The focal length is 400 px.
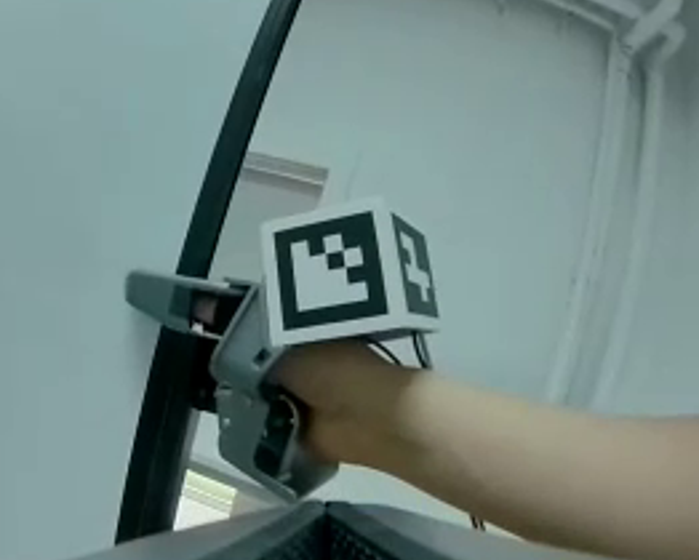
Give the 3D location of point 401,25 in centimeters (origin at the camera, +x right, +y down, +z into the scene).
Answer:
(25.1, -116.8, 168.8)

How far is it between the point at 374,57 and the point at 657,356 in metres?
1.737

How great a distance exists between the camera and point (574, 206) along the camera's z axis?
1.566 m

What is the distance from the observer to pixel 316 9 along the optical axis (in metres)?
1.725

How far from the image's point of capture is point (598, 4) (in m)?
1.522

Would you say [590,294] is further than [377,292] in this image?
Yes

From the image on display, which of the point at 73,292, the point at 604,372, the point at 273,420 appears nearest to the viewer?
the point at 273,420

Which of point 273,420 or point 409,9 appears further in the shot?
point 409,9

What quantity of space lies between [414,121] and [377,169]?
0.268 m

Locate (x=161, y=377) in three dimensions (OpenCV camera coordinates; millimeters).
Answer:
(-126, 65, 248)

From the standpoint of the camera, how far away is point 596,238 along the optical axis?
4.933 ft

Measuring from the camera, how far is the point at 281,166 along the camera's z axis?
1705 millimetres

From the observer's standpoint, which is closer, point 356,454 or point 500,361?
point 356,454

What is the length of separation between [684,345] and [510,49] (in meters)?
1.470

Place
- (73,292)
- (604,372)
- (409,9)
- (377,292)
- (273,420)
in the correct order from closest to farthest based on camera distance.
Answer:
(377,292) < (273,420) < (73,292) < (604,372) < (409,9)

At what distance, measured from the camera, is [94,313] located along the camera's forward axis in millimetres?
255

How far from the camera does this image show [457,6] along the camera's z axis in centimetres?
167.9

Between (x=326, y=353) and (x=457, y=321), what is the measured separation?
1406 mm

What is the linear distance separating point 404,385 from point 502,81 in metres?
1.819

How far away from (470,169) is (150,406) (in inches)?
62.70

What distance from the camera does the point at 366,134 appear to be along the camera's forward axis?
1.648m

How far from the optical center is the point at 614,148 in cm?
152.9

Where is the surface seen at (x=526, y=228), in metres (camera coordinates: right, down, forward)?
(0.716, -0.213, 1.569)
